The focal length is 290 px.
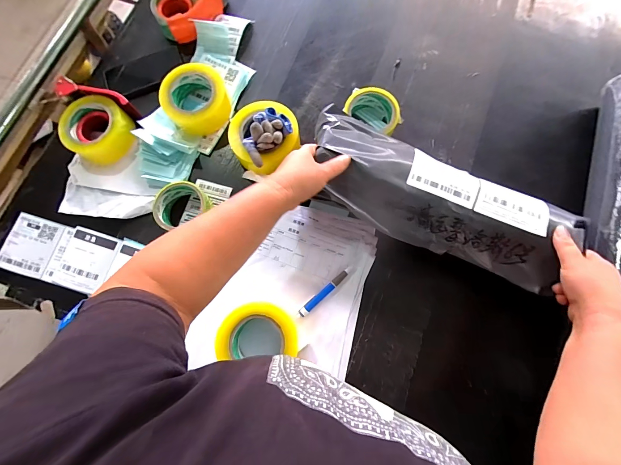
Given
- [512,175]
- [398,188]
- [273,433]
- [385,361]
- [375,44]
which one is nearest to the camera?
[273,433]

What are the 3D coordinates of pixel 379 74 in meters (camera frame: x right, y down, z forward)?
(0.139, -0.320, 0.597)

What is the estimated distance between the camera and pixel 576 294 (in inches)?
14.21

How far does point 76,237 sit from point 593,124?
0.972 meters

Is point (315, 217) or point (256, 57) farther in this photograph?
point (256, 57)

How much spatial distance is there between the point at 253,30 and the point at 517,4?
568 mm

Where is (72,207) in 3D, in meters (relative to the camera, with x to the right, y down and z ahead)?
(-0.447, -0.047, 0.553)

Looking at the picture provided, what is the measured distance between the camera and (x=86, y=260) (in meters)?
0.513

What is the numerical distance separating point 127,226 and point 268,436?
19.32 inches

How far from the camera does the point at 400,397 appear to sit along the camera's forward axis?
464 mm

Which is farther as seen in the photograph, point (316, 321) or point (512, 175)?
point (512, 175)

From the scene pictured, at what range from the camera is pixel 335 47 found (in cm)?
61.6

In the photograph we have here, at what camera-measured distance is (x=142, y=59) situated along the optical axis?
0.684 metres

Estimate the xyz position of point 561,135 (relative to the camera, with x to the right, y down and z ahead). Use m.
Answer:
(0.476, -0.183, 0.557)

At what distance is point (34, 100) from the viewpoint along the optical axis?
0.573 meters

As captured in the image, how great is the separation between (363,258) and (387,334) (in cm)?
13.1

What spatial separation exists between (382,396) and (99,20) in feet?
3.032

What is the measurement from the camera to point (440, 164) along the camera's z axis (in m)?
0.451

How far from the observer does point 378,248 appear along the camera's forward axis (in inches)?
20.25

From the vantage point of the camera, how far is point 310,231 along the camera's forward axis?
516 mm

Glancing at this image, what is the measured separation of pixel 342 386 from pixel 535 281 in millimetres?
340

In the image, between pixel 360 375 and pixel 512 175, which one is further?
pixel 512 175

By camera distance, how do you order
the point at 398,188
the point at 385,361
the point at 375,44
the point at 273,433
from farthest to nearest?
the point at 375,44 > the point at 385,361 > the point at 398,188 > the point at 273,433
